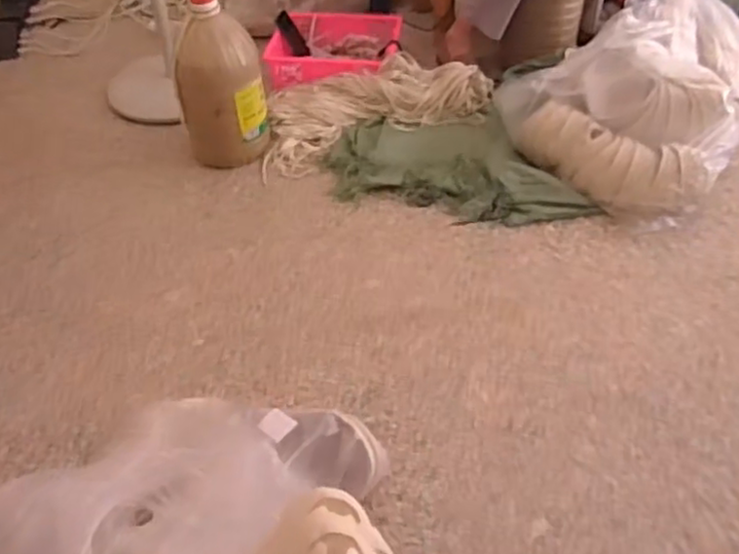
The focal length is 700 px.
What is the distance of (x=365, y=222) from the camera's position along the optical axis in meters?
1.52

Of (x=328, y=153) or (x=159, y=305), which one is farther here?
(x=328, y=153)

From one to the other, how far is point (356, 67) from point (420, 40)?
0.46 m

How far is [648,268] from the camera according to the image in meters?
1.43

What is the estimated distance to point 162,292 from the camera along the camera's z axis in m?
1.39

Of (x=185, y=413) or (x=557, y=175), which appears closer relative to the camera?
(x=185, y=413)

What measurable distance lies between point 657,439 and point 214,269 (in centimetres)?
87.1

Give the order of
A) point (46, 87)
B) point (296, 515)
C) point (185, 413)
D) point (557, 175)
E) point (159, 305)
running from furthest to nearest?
point (46, 87) > point (557, 175) > point (159, 305) > point (185, 413) > point (296, 515)

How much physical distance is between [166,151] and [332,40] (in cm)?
61.8

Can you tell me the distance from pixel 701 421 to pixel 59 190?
1.41 m

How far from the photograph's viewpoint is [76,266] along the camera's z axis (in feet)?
4.73

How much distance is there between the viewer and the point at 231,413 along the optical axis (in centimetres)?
102.1

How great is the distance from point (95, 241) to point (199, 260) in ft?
0.80

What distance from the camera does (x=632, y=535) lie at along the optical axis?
1.04 m

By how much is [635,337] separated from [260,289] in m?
0.71

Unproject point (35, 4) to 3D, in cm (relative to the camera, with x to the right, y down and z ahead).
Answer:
(-110.5, -90.0, 222.4)

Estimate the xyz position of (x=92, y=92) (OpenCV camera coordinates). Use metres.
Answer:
(-0.759, -0.504, 1.860)

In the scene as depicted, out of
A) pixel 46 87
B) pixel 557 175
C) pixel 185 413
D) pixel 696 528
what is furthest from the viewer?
pixel 46 87

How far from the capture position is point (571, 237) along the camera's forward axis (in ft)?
4.88

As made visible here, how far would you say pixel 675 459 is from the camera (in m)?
1.13

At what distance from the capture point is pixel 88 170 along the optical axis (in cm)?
165.9

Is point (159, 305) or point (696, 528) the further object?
point (159, 305)

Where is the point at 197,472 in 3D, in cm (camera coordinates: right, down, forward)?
(-19.0, 21.3, 76.4)
